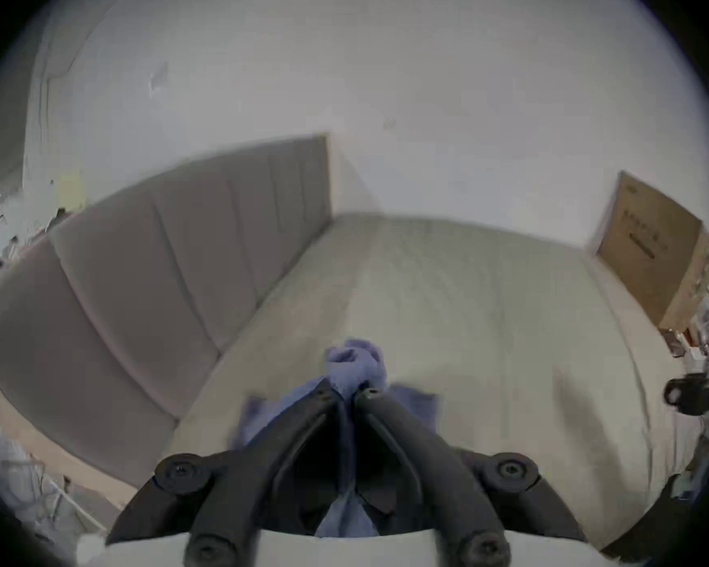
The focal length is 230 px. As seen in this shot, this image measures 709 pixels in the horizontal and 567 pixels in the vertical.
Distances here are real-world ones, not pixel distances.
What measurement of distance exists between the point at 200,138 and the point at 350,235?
1.076m

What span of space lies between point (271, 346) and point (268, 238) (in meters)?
0.269

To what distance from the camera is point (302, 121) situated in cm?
84.7

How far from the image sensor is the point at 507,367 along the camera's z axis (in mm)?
369

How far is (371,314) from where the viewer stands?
507mm

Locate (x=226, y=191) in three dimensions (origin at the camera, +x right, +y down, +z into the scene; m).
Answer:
(-0.245, -0.178, 0.374)

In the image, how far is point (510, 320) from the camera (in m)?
0.467

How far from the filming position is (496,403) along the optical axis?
1.029ft

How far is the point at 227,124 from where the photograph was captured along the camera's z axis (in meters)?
0.886

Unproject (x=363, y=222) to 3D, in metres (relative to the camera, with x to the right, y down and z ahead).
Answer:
(0.041, -0.265, 0.970)

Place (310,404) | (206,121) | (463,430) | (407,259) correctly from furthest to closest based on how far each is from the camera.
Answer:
(206,121), (407,259), (463,430), (310,404)

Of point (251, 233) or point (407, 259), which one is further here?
point (407, 259)

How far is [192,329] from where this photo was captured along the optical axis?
1.103 feet

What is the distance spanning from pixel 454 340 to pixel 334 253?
466mm

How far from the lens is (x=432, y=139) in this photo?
79.5 centimetres

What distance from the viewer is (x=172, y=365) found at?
0.943 ft

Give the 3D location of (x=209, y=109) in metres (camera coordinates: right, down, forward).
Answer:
(-0.762, -0.942, 0.828)

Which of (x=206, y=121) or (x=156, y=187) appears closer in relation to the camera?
(x=156, y=187)

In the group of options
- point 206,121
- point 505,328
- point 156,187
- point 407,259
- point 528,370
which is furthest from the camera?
point 206,121

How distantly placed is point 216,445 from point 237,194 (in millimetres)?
468

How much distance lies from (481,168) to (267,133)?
0.990 meters

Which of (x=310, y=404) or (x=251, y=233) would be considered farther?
(x=251, y=233)

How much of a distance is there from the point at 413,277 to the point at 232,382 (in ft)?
1.674
